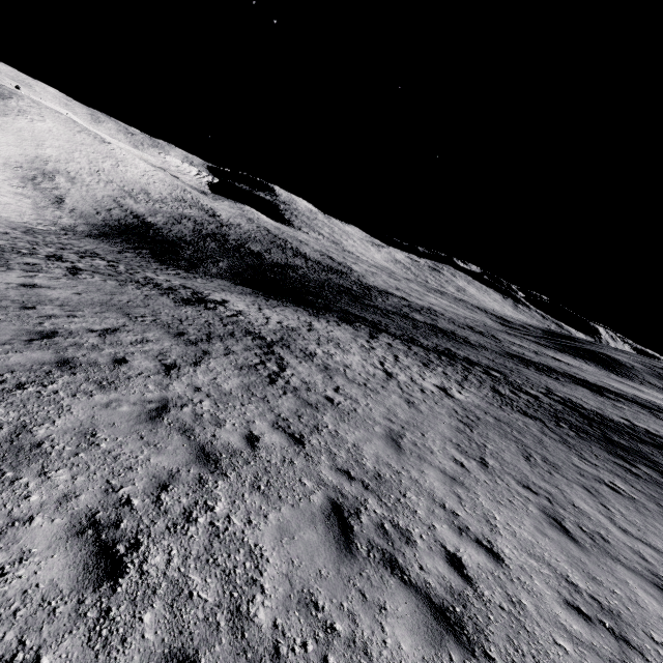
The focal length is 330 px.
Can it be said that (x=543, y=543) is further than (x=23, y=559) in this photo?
Yes

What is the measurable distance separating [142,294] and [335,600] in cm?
1738

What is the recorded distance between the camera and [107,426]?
5.57m

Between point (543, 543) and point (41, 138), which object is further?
point (41, 138)

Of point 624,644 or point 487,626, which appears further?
point 624,644

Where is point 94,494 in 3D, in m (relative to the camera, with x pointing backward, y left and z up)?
(-4.19, 2.99, -2.06)

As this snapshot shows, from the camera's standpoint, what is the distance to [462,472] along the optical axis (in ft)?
28.2

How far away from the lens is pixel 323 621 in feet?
11.9

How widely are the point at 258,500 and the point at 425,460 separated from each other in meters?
4.99

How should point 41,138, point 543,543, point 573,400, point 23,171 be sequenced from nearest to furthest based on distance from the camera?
1. point 543,543
2. point 573,400
3. point 23,171
4. point 41,138

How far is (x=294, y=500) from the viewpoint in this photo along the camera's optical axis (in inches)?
211

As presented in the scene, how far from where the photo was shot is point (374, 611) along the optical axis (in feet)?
13.0

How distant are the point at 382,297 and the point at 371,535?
6267 cm

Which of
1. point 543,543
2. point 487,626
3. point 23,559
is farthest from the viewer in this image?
point 543,543

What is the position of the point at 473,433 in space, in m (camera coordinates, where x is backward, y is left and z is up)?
(-12.06, -5.18, -3.71)

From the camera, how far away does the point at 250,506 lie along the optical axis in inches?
193

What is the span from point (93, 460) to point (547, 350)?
2905 inches

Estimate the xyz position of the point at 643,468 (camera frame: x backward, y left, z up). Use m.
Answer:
(-14.26, -13.43, -5.90)

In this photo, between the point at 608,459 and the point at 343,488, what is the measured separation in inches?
566

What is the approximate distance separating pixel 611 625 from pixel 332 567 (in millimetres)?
4642

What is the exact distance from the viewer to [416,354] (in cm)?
2552

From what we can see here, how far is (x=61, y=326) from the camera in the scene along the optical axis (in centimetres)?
908

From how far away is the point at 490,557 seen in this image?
568 centimetres
